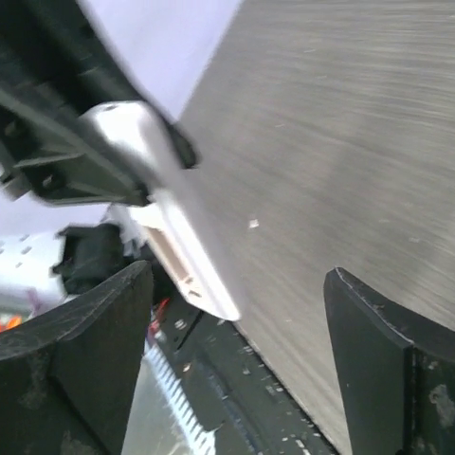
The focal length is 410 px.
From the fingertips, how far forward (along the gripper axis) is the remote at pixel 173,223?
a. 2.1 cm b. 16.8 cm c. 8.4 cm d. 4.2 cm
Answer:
d. 4.2 cm
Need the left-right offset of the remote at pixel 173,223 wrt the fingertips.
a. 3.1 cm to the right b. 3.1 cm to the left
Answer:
b. 3.1 cm to the left
